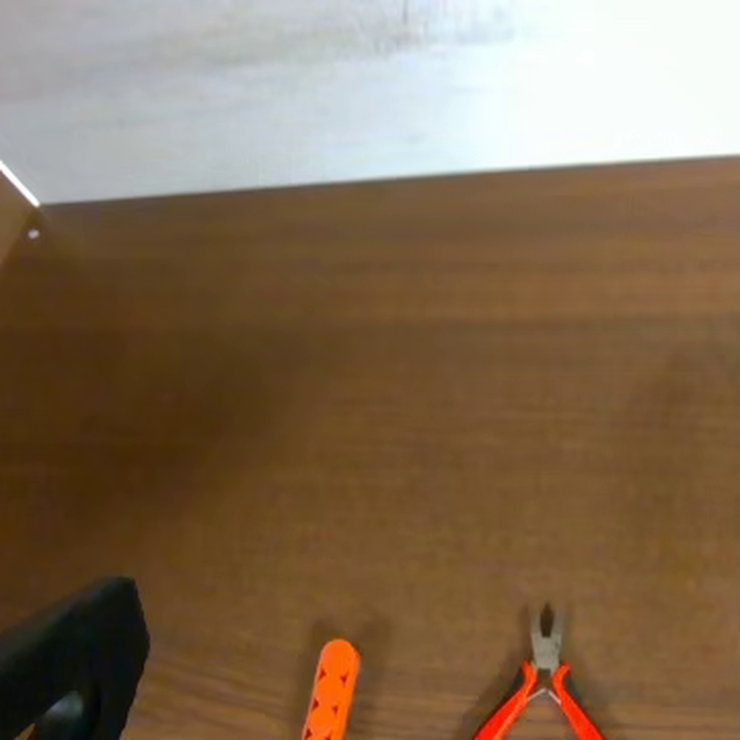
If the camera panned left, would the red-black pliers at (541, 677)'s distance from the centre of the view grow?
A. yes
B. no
A. yes

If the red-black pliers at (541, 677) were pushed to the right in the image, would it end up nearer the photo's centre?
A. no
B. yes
A. no

